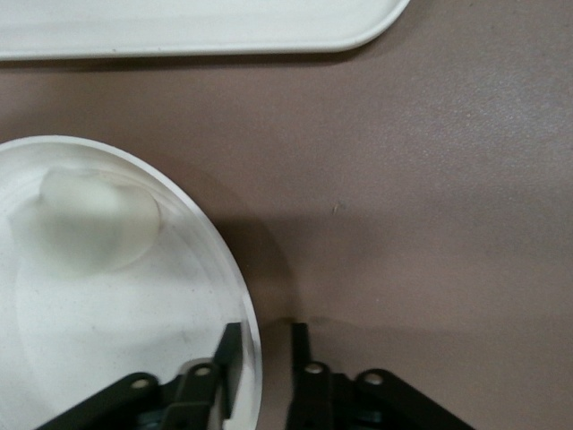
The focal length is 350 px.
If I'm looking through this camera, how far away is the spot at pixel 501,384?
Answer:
150 mm
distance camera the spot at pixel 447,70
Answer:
144 mm
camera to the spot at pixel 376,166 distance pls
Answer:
152 mm
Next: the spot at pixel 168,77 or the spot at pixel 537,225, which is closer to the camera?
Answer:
The spot at pixel 537,225
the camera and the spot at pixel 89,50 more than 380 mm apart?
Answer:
No
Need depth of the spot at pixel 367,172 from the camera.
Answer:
153 mm
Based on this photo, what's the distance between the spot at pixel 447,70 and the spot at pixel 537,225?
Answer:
75 mm
